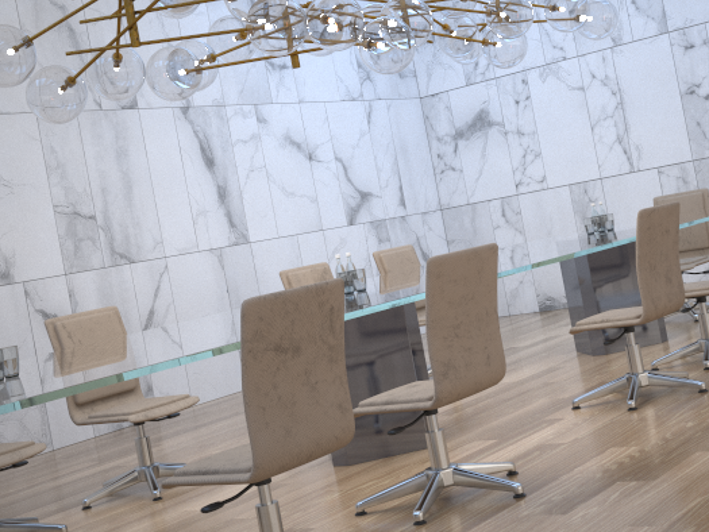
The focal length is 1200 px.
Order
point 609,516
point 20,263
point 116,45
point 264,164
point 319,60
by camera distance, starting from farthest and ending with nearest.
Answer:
point 319,60, point 264,164, point 20,263, point 116,45, point 609,516

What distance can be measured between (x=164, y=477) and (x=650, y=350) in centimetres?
333

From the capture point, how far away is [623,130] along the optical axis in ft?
38.1

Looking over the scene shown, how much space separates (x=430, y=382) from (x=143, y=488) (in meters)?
2.25

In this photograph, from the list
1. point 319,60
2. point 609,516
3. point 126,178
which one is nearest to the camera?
point 609,516

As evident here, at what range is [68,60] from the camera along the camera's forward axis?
9528 mm

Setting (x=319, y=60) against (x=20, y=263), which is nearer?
(x=20, y=263)

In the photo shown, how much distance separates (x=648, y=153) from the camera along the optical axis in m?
11.5

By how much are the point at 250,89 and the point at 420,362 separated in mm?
5486

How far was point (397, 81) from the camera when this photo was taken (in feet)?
42.0

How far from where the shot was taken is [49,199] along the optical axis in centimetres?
924

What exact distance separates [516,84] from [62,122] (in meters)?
7.27

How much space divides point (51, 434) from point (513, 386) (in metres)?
3.53

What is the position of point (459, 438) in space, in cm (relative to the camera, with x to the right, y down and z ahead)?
(55, 89, 623)

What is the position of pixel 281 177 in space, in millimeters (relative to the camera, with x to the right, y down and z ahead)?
(-676, -828, 11222)

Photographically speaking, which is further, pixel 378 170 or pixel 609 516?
pixel 378 170

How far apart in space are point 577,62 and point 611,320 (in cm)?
614

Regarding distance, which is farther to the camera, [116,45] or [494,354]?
[116,45]

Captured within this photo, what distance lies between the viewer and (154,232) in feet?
32.7

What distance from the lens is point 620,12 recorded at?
37.5 ft

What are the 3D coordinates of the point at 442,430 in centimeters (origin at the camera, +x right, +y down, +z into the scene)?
(36, 67, 493)

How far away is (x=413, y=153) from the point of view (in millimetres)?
12857

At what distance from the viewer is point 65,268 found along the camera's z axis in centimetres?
928
